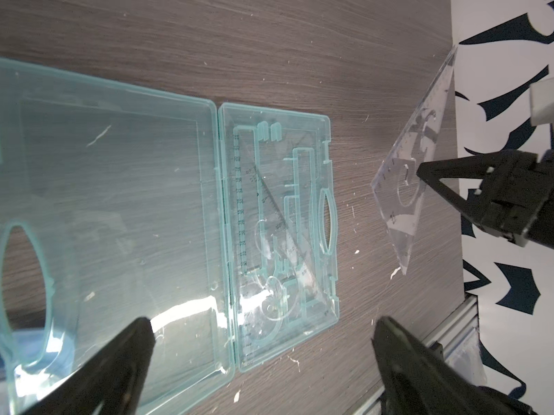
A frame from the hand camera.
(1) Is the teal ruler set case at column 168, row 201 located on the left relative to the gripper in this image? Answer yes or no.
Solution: Yes
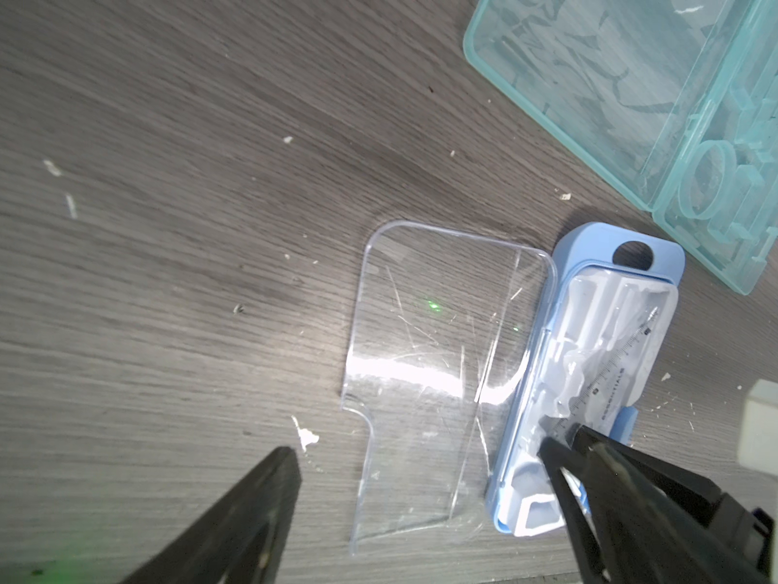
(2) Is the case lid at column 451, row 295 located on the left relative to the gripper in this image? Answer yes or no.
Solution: No
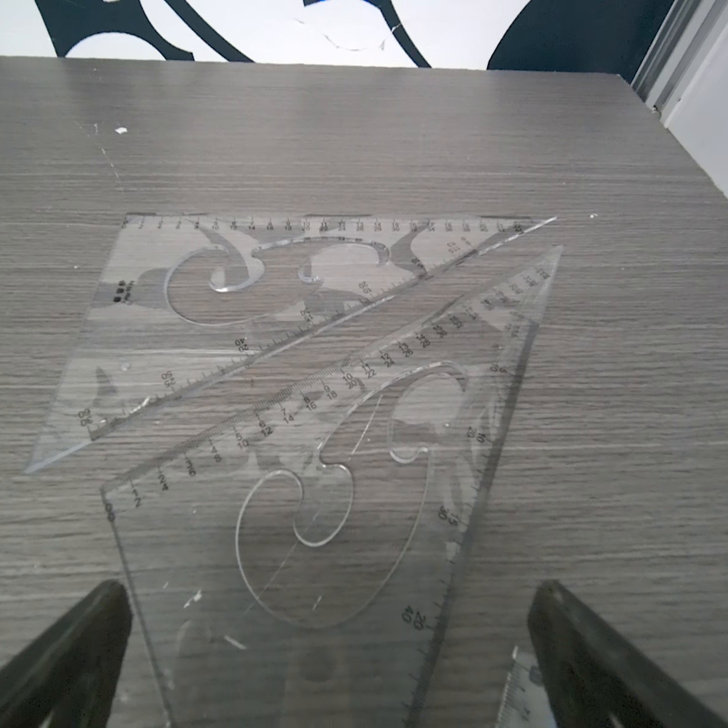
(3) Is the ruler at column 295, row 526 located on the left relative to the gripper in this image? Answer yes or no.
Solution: Yes
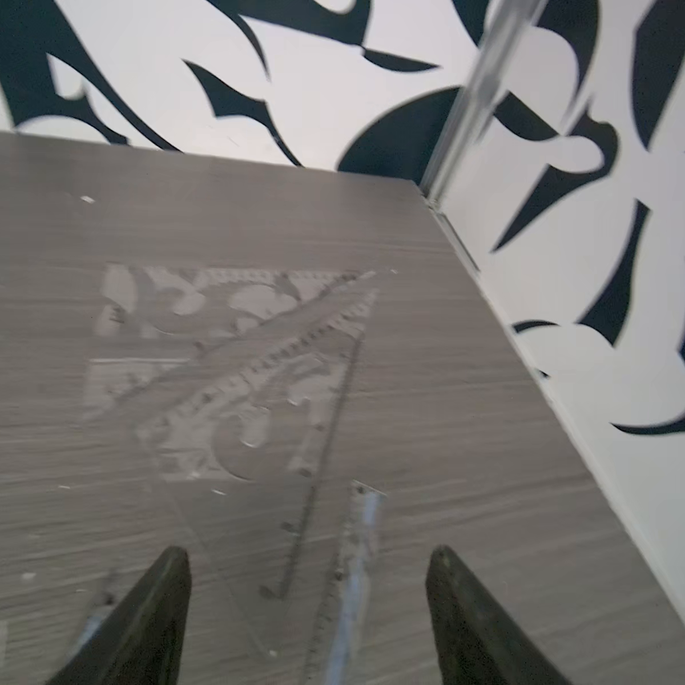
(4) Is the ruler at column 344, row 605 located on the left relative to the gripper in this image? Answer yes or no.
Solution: No
